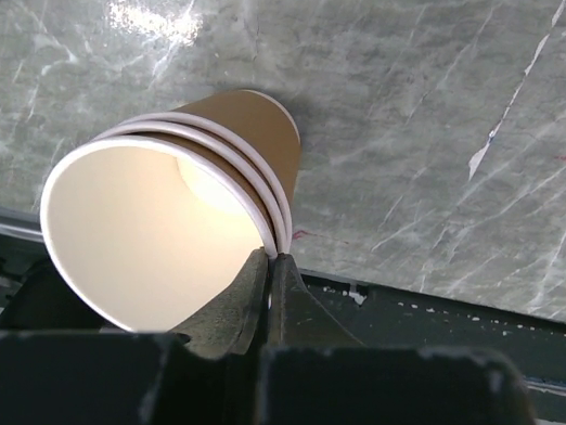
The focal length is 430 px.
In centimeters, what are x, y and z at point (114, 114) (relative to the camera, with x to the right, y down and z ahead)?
(-10.0, -5.8, 25.3)

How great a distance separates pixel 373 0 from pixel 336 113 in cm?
6.2

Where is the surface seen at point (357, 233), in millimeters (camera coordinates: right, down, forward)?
(51, 15, 293)

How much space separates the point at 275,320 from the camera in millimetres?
87

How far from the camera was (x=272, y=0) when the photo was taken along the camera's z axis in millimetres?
212

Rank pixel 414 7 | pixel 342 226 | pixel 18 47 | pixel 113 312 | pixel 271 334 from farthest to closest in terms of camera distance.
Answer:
pixel 342 226, pixel 18 47, pixel 414 7, pixel 113 312, pixel 271 334

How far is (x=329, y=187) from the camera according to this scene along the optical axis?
0.896 feet

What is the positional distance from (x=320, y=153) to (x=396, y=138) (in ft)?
0.15

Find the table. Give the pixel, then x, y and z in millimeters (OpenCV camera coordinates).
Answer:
[467,77], at (101, -74, 228)

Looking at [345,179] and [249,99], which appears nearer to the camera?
[249,99]

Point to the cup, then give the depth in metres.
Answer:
[256, 137], 0.164 metres

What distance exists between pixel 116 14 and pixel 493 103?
0.21 metres

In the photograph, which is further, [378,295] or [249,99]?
[378,295]

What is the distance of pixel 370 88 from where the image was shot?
235 mm

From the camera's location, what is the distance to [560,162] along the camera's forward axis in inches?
9.96

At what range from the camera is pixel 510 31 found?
21.3 centimetres

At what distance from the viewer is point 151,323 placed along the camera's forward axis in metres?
0.17

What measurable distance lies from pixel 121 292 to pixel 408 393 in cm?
15.8

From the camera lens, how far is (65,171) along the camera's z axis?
138 mm
